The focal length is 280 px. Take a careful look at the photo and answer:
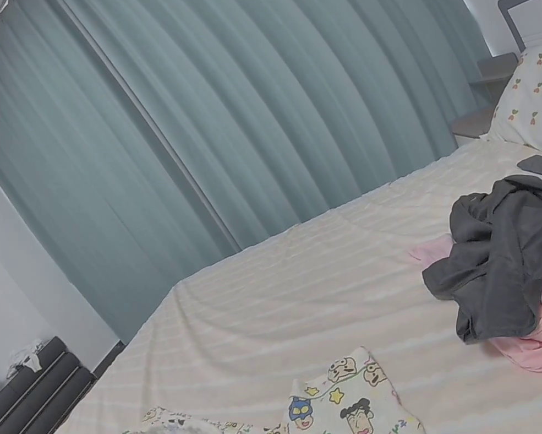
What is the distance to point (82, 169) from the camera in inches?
68.39

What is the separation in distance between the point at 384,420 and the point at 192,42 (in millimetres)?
1718

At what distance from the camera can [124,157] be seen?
1.679 metres

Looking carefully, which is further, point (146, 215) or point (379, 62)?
point (146, 215)

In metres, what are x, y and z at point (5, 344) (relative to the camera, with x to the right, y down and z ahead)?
(-2.051, 0.881, 1.450)

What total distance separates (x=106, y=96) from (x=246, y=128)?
898 millimetres

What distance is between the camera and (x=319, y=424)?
0.325 m

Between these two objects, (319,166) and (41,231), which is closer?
(319,166)

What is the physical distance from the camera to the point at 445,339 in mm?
375

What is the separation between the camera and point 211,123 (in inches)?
61.47

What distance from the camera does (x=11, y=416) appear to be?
1.128 metres

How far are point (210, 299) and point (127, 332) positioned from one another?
173.4 cm

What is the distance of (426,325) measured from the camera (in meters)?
0.421

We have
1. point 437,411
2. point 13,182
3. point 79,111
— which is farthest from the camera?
point 13,182

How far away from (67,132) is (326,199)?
1.730 meters

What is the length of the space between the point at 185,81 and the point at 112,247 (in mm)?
1267

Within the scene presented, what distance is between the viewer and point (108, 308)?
7.031 ft

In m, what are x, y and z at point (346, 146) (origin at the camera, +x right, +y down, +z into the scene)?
(0.389, -0.365, 1.503)

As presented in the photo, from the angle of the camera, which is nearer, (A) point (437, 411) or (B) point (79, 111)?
(A) point (437, 411)

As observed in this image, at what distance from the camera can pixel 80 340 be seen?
1945mm

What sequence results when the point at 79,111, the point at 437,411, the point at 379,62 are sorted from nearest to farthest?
the point at 437,411
the point at 379,62
the point at 79,111

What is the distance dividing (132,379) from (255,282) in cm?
53.0

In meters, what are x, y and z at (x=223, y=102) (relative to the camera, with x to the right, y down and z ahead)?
(-0.234, -0.618, 1.518)
